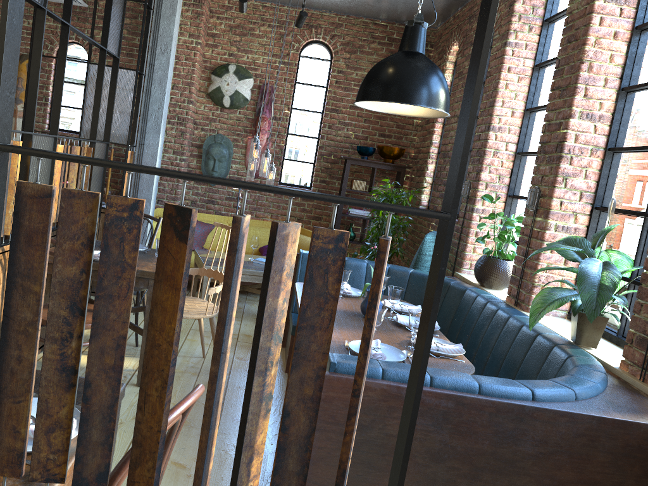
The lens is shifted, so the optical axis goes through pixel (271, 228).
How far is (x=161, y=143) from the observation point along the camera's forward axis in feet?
17.5

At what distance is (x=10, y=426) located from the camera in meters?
0.93

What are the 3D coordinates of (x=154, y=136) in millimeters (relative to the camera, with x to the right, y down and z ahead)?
(-1098, -869, 5251)

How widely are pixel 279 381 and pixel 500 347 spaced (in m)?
1.46

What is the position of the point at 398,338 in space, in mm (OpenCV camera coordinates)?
(671, 577, 2935)

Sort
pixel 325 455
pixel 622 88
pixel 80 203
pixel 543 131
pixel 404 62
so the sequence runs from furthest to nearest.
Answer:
pixel 543 131, pixel 622 88, pixel 404 62, pixel 325 455, pixel 80 203

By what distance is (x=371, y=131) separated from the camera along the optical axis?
22.0ft

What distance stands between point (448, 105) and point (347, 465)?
244 cm

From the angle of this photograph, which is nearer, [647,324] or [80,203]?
[80,203]

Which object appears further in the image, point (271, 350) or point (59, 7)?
point (59, 7)

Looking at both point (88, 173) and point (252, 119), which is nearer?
point (88, 173)

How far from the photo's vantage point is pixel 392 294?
3.27 meters

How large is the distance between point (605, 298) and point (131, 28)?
19.2 ft

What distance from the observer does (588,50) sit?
316 centimetres

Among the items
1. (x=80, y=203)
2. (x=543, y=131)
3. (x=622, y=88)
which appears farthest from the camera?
(x=543, y=131)

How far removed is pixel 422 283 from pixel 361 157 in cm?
259

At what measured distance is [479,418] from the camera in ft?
6.27

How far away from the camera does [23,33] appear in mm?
6622

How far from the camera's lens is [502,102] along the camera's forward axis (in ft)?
14.4

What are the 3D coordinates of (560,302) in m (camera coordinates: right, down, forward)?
(1.34, 0.34, 2.59)

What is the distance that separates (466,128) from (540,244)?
9.13ft

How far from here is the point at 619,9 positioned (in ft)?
10.3

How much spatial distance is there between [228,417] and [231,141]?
4157mm
